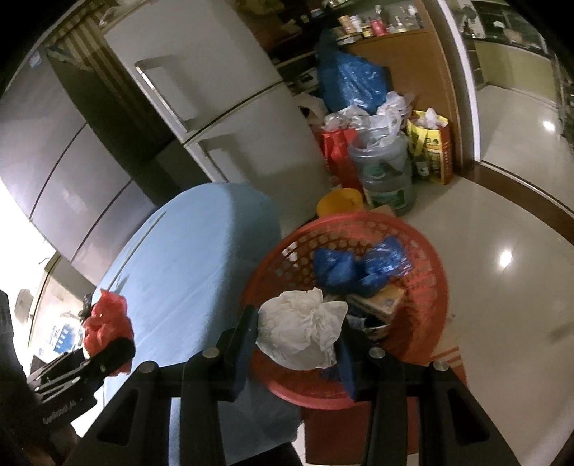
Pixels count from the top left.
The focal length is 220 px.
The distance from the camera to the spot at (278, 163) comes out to 944 millimetres.
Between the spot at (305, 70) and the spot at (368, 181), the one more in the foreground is the spot at (368, 181).
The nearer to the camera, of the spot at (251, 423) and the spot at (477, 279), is the spot at (251, 423).
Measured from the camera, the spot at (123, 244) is 784 millimetres away.
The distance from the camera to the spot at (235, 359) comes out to 72 millimetres.
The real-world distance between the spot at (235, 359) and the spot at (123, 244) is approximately 1019 millimetres.
